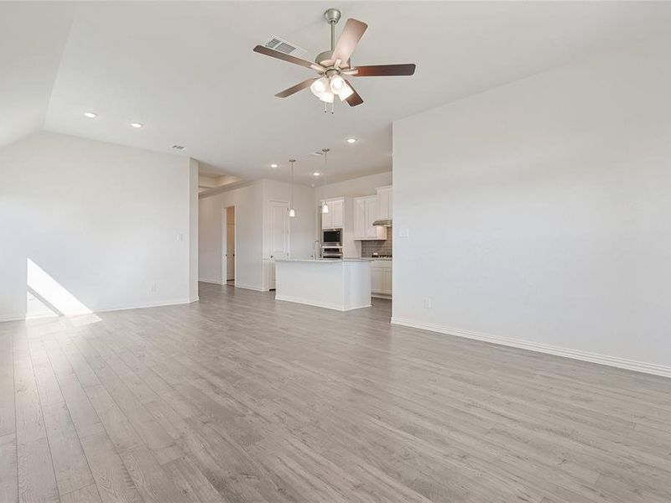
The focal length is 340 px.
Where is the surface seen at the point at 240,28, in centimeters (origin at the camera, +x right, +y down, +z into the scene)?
(-79, -185, 278)

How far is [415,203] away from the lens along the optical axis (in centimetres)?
474

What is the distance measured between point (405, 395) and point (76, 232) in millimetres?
5756

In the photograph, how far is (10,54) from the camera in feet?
8.48

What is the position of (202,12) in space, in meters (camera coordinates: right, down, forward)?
(-1.02, -1.84, 2.57)

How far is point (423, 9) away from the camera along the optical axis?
261cm

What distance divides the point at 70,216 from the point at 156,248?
1.41 meters

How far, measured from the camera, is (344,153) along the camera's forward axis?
6679mm

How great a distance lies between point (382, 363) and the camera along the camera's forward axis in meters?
3.25

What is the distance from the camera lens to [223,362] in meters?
3.20

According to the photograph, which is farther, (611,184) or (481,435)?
(611,184)

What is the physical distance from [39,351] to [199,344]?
161cm

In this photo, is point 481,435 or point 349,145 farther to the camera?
point 349,145

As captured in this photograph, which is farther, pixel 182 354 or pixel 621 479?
pixel 182 354

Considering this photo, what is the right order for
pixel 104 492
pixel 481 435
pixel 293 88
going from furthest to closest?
pixel 293 88 > pixel 481 435 > pixel 104 492

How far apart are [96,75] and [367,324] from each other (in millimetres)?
4407

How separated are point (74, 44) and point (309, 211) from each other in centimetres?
714

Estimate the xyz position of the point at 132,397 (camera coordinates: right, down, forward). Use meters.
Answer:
(-1.49, 1.07, 2.43)

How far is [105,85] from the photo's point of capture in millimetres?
3684

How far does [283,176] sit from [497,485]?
25.9ft

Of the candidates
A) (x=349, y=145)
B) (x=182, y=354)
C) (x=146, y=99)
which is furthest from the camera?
(x=349, y=145)

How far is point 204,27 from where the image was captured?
2746 mm

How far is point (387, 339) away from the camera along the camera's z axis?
4.13 m
